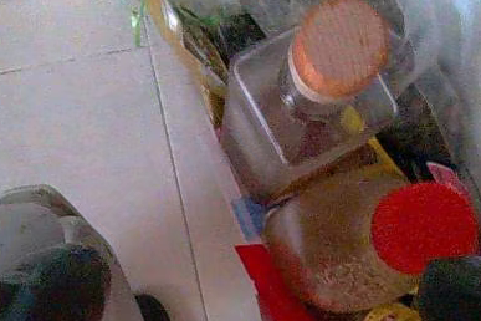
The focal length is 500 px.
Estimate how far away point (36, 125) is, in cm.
59.7
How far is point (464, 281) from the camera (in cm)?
8.8
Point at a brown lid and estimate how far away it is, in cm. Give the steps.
Location: (339, 45)
Edge pixels: (309, 87), (369, 6)
Size in pixels = √((369 - 309)² + (87 - 6)²) = 101 px
True size ≈ 3.0 cm
Distance from the camera = focal length · true size / size in pixels = 500 · 3.0 / 101 = 14.9 cm
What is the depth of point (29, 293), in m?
0.075
